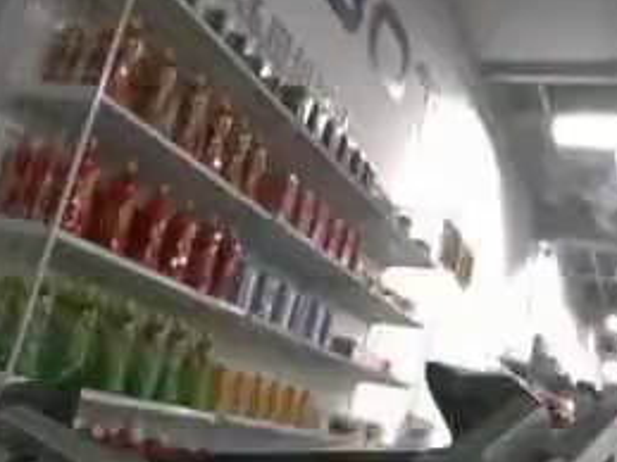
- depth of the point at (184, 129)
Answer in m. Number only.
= 2.07
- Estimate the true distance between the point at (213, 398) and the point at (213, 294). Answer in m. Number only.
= 0.34
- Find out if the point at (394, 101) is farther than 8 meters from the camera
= no
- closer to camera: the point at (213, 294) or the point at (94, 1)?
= point at (94, 1)
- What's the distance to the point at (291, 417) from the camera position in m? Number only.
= 3.02
